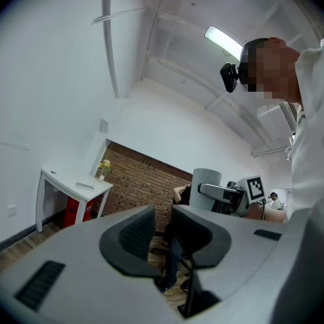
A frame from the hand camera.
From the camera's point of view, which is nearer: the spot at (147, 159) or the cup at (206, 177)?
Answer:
The cup at (206, 177)
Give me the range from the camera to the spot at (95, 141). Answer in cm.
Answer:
138.3 cm
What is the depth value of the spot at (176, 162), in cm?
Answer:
174.6 cm
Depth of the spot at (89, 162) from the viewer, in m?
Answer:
1.341 m
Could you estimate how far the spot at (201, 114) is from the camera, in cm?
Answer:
202.4 cm
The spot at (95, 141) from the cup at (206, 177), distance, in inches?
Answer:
67.4 in
